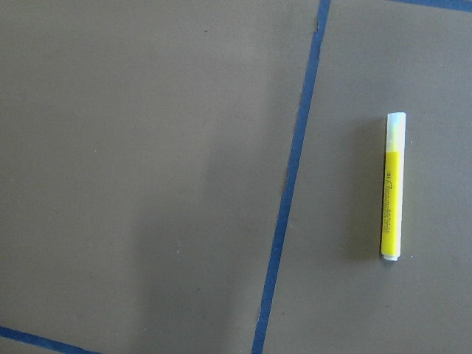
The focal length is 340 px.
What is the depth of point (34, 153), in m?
0.354
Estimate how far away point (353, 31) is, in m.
0.328
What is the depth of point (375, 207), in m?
0.321
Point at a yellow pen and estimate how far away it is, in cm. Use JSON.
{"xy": [392, 186], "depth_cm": 30.8}
